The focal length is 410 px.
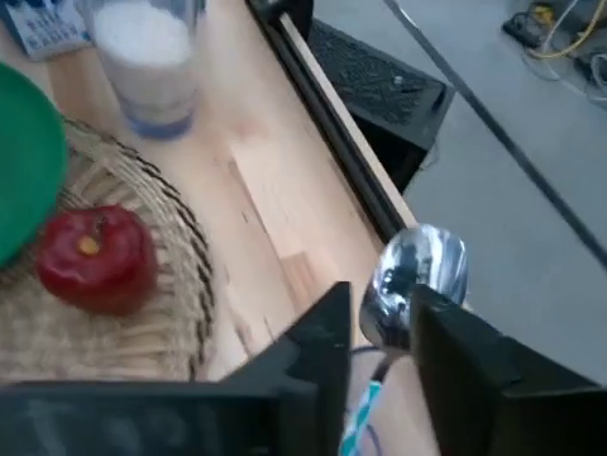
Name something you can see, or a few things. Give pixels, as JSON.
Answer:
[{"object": "shiny metal spoon", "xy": [412, 274]}]

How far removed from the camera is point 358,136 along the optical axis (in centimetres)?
43.3

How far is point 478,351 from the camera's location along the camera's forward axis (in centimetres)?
6.6

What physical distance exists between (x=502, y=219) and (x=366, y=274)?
52.38 inches

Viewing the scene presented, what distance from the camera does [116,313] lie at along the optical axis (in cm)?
27.9

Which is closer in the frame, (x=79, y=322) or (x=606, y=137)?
(x=79, y=322)

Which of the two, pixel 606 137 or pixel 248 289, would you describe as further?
pixel 606 137

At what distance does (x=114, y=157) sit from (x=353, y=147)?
218mm

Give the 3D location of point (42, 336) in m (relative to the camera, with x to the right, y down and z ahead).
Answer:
(-0.175, 0.073, 0.293)

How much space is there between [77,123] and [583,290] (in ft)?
5.25

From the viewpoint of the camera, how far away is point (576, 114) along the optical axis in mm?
1912

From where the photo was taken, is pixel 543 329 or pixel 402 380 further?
pixel 543 329

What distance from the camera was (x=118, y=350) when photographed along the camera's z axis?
29.5 centimetres

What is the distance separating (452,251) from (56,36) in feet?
1.50

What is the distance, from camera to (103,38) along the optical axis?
0.32m

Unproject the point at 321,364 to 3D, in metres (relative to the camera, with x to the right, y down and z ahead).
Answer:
(0.003, 0.021, 0.064)

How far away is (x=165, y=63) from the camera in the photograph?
0.33 metres

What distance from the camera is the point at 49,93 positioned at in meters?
0.40
